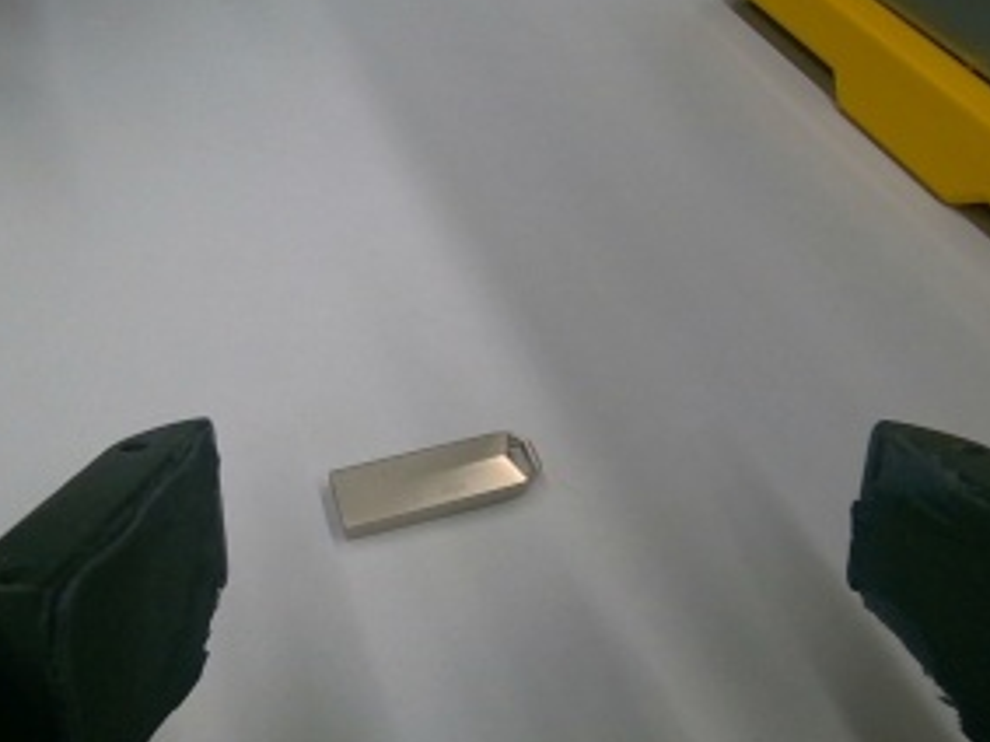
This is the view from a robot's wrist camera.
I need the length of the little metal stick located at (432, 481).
4.0 centimetres

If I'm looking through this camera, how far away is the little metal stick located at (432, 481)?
14.2 centimetres

